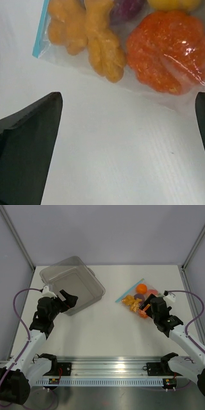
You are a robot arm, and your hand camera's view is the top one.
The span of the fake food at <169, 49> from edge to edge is 74 millimetres.
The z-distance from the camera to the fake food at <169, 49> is 212 millimetres.
